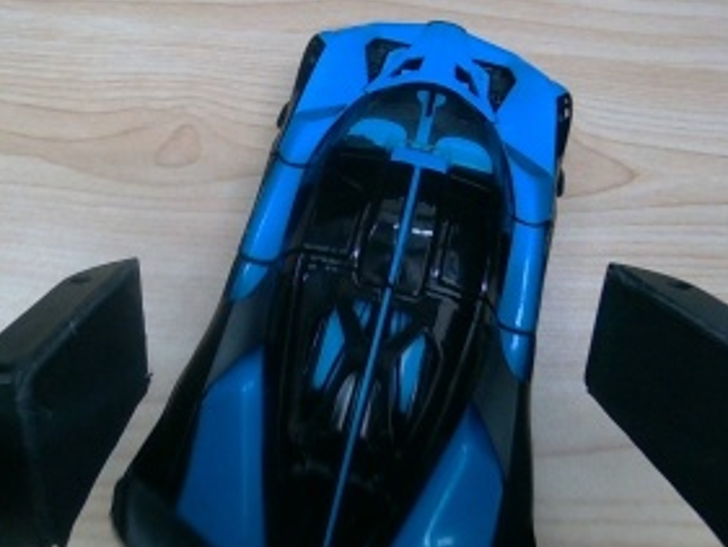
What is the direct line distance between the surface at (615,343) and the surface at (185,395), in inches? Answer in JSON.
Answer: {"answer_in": 2.6}
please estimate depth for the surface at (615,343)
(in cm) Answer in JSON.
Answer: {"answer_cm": 9.0}
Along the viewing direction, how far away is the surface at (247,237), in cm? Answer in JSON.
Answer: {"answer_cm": 11.5}
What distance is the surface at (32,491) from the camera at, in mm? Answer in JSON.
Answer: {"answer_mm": 60}
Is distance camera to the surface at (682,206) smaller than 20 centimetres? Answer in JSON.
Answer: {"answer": true}
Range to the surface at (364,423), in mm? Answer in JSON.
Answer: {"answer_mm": 92}
